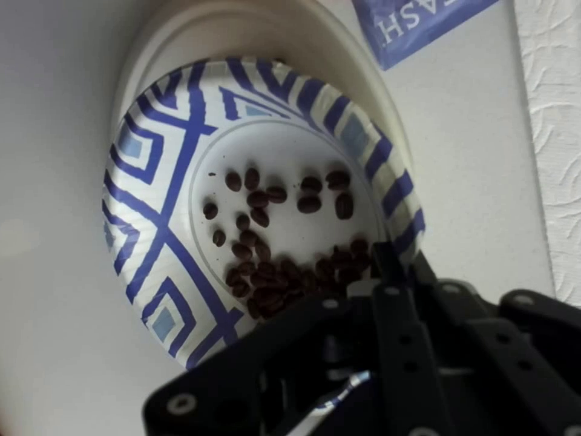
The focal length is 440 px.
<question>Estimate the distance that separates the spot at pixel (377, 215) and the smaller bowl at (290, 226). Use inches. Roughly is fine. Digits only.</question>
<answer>2</answer>
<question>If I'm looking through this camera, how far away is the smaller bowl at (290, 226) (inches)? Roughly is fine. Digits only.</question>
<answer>8</answer>
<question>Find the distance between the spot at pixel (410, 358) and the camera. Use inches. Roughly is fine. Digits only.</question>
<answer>4</answer>
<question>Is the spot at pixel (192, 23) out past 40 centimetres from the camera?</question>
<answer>No.</answer>
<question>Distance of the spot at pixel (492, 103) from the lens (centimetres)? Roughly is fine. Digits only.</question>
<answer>21</answer>
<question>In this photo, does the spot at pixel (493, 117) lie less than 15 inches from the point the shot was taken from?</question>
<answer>Yes.</answer>
